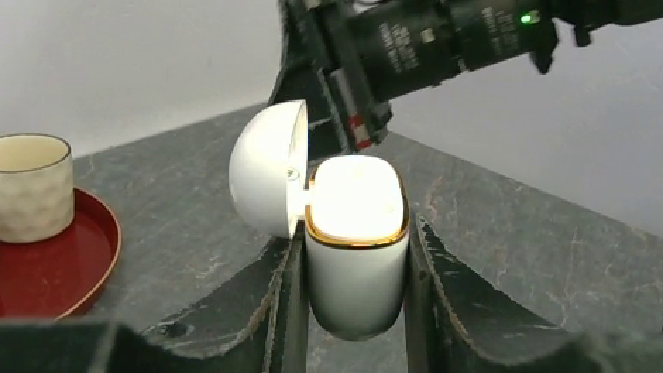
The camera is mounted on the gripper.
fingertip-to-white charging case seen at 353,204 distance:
0.024 meters.
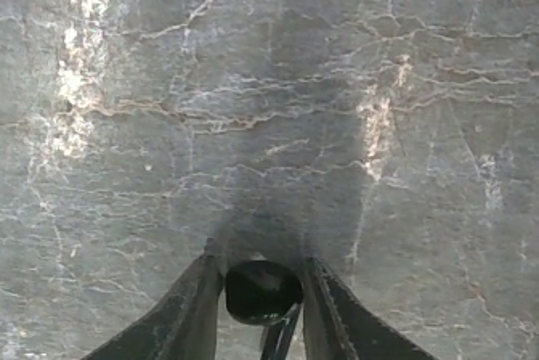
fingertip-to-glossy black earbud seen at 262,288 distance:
0.004 meters.
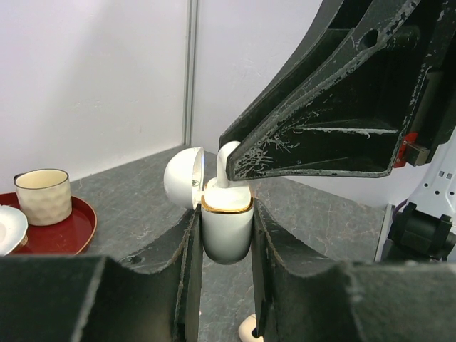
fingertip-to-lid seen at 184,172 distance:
0.033 meters.
